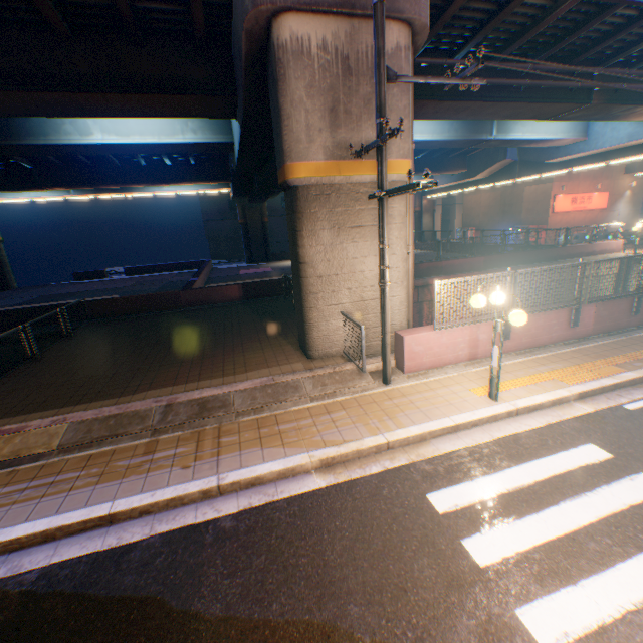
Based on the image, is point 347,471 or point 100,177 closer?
point 347,471

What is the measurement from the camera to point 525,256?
21.3 meters

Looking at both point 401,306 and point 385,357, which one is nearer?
point 385,357

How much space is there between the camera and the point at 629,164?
31.2m

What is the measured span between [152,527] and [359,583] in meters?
2.91

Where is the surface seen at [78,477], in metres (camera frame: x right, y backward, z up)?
(-3.98, -5.27, -2.56)

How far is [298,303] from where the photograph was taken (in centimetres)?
897

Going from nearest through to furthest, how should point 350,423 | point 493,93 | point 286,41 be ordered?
1. point 350,423
2. point 286,41
3. point 493,93

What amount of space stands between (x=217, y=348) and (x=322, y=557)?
750cm

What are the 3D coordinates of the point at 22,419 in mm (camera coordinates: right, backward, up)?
(-6392, -6875, -2095)

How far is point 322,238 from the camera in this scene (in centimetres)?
802

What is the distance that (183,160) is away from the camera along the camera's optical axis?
80.3 ft

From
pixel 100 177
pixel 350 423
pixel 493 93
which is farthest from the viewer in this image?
pixel 100 177

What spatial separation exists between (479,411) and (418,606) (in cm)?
373

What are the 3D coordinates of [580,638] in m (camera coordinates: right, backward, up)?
(2.40, -2.99, -2.95)

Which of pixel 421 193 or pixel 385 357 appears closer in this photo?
pixel 385 357

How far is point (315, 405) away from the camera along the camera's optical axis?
6867 mm

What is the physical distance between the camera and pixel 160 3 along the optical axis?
838 cm

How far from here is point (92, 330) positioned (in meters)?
13.7

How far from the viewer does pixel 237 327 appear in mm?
12484

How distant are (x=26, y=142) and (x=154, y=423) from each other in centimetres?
1464

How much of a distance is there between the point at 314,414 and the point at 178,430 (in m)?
2.71

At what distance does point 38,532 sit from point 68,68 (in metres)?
11.5
